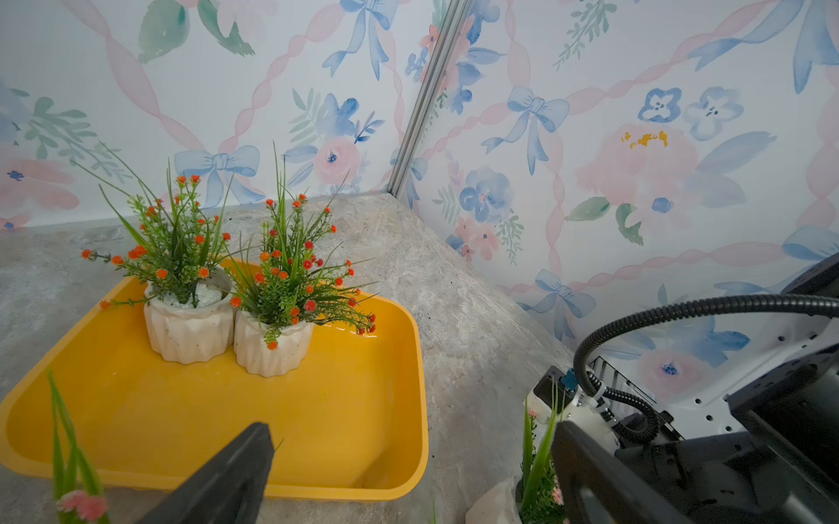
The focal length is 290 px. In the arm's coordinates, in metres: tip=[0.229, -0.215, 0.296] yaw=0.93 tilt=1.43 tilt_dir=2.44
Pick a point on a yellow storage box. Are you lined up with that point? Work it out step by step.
Yellow storage box: pixel (317, 431)
Spot straight below the gripper: below the image
Gap right in the image ≈ -0.013 m
Gap up in the image ≈ 0.128 m
Image right, in the arm's axes = (cos(yaw), sin(yaw)) = (cos(0.93), sin(0.93)) = (0.598, 0.802)
Image up, in the arm's axes = (-sin(yaw), cos(yaw)) = (-0.802, 0.598)
Move = gap right × image right + gap up × image up = -0.013 × (0.598, 0.802) + 0.128 × (-0.802, 0.598) = (-0.110, 0.066) m
Target = tip + move = (0.229, -0.215) + (-0.110, 0.066) = (0.119, -0.149) m
Distance to move = √((-0.110)² + 0.066²) = 0.128 m
Lined up (within 0.02 m)? 0.128 ≥ 0.02, so no
